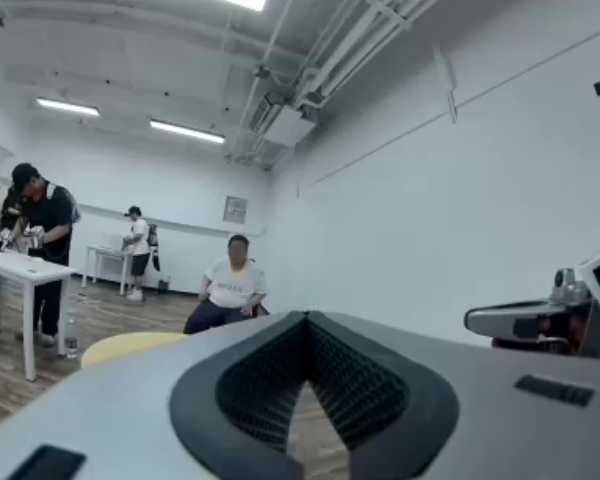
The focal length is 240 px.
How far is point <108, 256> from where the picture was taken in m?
4.10
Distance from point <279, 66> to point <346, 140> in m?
1.36
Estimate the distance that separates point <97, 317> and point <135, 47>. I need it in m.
3.59
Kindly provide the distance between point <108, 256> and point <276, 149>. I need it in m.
4.08
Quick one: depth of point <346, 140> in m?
2.55
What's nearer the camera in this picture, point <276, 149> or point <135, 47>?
point <135, 47>
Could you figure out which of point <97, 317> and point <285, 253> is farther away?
point <285, 253>
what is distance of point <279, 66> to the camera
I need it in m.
2.56
